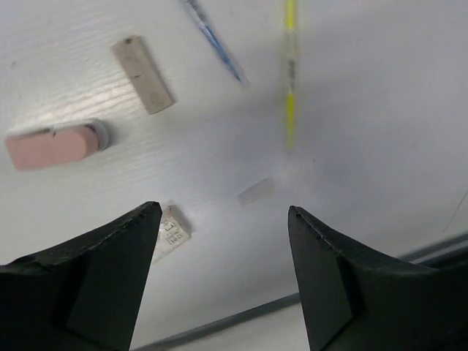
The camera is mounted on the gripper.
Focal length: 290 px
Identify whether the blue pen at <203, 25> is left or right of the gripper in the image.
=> left
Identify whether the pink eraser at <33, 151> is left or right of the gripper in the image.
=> left
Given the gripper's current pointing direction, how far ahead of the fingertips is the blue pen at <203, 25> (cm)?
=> 14.0 centimetres
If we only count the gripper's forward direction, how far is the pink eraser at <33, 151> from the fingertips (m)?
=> 0.054 metres
